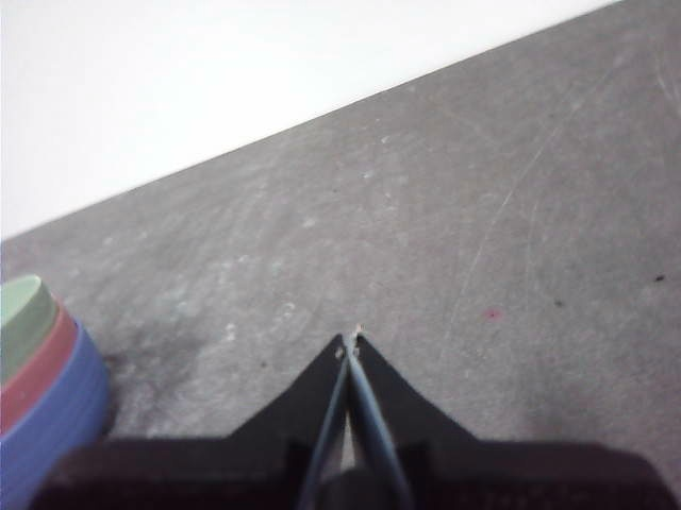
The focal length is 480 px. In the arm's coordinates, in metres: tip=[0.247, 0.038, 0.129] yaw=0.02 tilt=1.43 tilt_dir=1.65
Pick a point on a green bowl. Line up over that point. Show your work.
Green bowl: at (23, 310)
Spot straight below the gripper: below the image
Offset right in the image ≈ -0.206 m
Offset up in the image ≈ 0.124 m
Image right, in the arm's axes = (cos(yaw), sin(yaw)) = (cos(0.02), sin(0.02)) = (1.000, 0.020)
Image up, in the arm's axes = (-sin(yaw), cos(yaw)) = (-0.020, 1.000)
Move = offset right × image right + offset up × image up = -0.206 × (1.000, 0.020) + 0.124 × (-0.020, 1.000) = (-0.208, 0.120) m
Target = tip + move = (0.247, 0.038) + (-0.208, 0.120) = (0.039, 0.158) m
Length of the move = √((-0.208)² + 0.120²) = 0.240 m
Lined up to begin with (within 0.02 m)? 0.240 ≥ 0.02, so no
